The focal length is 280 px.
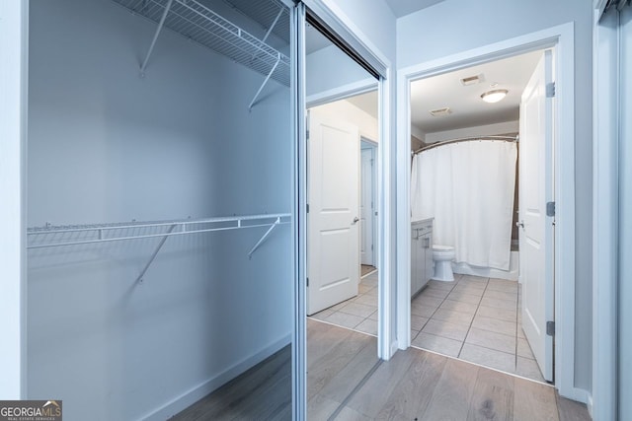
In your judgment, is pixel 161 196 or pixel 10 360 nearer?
pixel 10 360

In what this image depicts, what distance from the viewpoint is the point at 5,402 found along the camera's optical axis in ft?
1.53

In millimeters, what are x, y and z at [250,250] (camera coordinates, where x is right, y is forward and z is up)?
(-431, 1823, -266)

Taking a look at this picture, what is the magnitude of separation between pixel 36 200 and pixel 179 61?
91cm

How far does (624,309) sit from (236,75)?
7.52ft

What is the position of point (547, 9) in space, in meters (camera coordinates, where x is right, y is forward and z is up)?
(1.32, 1.58, 1.15)

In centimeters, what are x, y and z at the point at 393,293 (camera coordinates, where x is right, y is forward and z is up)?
(57, 204, -61)

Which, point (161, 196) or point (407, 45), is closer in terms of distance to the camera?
point (161, 196)

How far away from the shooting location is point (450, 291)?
343 centimetres

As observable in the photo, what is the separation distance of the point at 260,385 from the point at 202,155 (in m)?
1.38

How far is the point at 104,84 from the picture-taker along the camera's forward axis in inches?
46.7

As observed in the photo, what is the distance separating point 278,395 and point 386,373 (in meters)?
0.72

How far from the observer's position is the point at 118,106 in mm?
1226

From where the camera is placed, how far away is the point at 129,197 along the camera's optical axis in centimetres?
127

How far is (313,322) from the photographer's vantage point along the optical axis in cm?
236

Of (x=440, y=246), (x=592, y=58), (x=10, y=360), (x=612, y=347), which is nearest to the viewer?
(x=10, y=360)

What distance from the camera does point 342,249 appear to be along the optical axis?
2.81 m

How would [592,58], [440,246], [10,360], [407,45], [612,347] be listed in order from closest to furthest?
[10,360] < [612,347] < [592,58] < [407,45] < [440,246]

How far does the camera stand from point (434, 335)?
2.29m

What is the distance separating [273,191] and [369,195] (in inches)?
85.9

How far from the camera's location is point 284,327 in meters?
1.89

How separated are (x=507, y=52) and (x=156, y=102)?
2042mm
